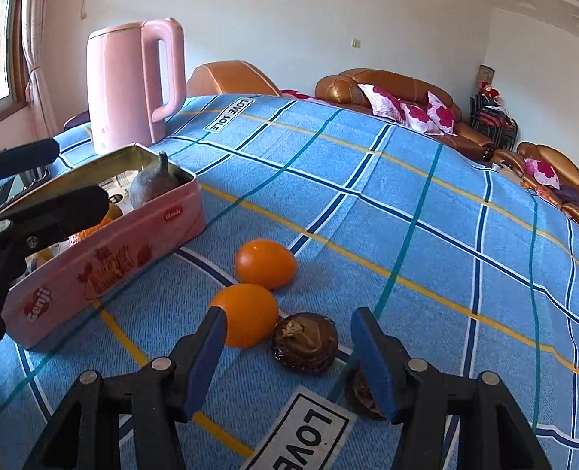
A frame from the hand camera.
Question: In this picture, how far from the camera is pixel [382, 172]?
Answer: About 28.1 cm.

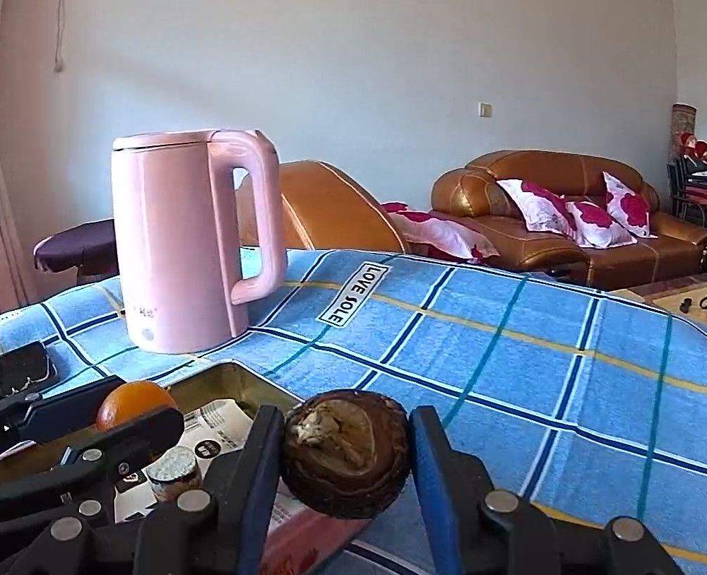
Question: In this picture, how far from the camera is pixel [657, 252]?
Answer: About 217.2 cm.

